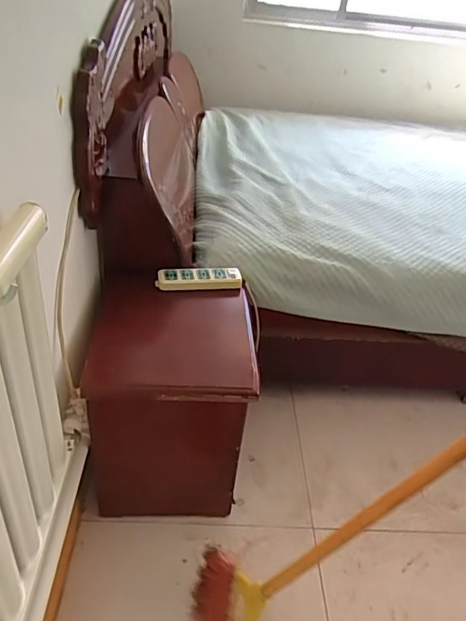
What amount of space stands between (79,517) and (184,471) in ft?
1.04

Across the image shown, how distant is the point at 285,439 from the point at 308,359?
0.839 feet

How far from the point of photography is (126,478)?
1218 millimetres

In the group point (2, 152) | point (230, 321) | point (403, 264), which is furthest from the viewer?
point (403, 264)

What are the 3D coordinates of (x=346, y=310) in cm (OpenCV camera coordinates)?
(33.3, 0.1, 145.8)

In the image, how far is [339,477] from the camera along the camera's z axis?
1444mm

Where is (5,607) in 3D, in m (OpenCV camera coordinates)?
(-0.326, 0.424, 0.710)

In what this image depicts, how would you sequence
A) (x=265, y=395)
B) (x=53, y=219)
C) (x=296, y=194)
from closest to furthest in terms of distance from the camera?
(x=53, y=219) < (x=265, y=395) < (x=296, y=194)

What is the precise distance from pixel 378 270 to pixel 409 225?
39.3 centimetres

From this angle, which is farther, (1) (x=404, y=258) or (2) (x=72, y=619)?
(1) (x=404, y=258)

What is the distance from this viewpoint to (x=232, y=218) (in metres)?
1.57

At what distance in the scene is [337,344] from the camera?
5.021 feet

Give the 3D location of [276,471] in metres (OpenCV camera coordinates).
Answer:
(0.126, 0.467, 1.440)

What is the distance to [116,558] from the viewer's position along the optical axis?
3.962ft

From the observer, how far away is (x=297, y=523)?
1322 mm

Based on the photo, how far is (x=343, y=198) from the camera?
1.86 meters

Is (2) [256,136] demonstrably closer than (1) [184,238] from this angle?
No

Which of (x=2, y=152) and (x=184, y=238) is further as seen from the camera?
(x=184, y=238)

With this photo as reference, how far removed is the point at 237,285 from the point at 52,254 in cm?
48.2

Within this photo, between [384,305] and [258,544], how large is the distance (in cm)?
75.3

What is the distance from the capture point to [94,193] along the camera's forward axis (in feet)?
3.83

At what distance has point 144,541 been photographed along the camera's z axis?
1247 millimetres

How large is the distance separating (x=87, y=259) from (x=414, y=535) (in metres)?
1.11
